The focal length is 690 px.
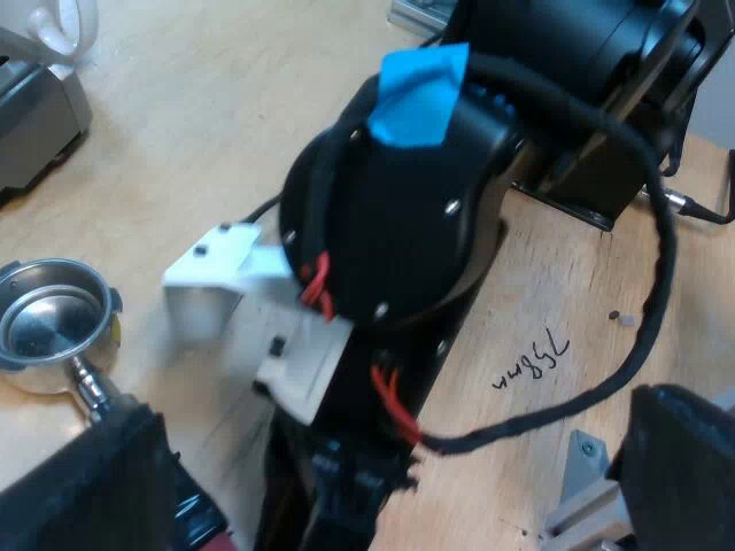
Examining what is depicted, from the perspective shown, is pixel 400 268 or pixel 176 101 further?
pixel 176 101

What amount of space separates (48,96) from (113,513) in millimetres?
362

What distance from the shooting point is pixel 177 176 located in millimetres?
445

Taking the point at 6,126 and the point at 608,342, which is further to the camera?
the point at 608,342

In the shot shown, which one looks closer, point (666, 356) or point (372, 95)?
point (372, 95)

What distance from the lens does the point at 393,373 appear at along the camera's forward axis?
24.9cm

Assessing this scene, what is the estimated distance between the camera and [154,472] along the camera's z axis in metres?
0.102

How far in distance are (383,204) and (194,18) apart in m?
0.416

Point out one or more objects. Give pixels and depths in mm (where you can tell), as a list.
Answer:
- metal bracket [586,488]
- table [531,358]: 433 mm

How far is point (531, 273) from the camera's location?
1.559 ft

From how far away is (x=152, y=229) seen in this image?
41.7cm

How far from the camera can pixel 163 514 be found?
106 millimetres

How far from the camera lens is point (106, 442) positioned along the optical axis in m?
0.090

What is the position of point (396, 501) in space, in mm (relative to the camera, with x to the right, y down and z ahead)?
(10, 106, 356)

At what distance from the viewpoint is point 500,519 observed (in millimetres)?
365

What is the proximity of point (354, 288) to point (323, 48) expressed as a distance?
40.6 centimetres

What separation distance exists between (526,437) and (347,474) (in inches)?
7.16

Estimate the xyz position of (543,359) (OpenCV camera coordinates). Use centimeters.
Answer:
(10.4, 4.2, 43.5)
